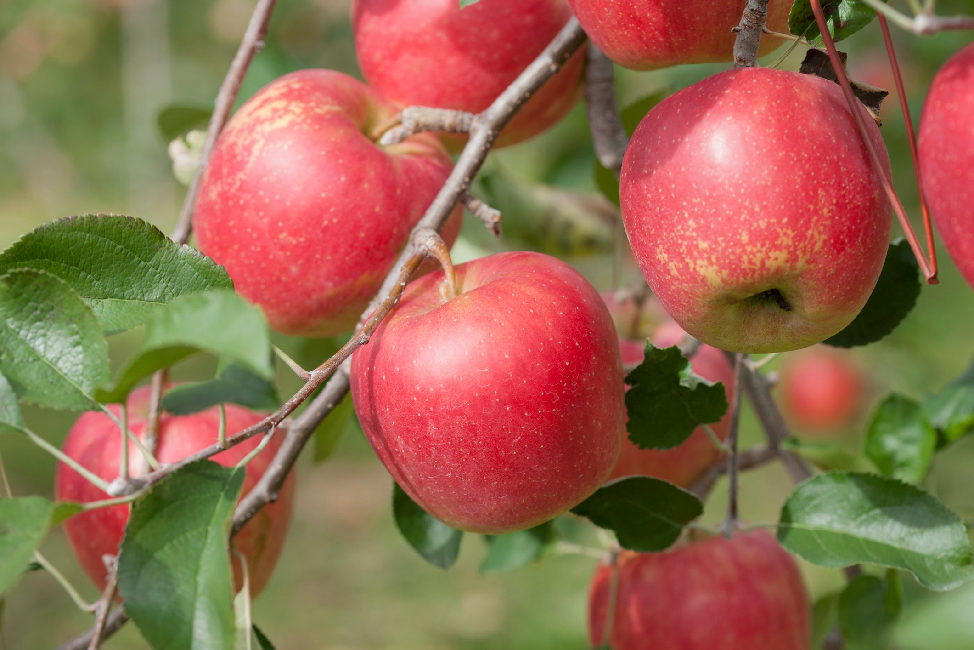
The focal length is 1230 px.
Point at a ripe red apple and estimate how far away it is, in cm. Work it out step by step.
Pixel: (756, 208)
Opposite edges: (713, 76), (801, 347)
Span in pixels = sqrt((801 - 713)^2 + (347 - 76)^2) = 285 px
Real span ≈ 8.3 cm
Distance = focal length * real span / span in pixels = 1230 * 8.3 / 285 = 35.8 cm
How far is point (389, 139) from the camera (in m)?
0.46
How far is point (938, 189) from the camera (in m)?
0.35
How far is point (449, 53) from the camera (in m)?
0.49
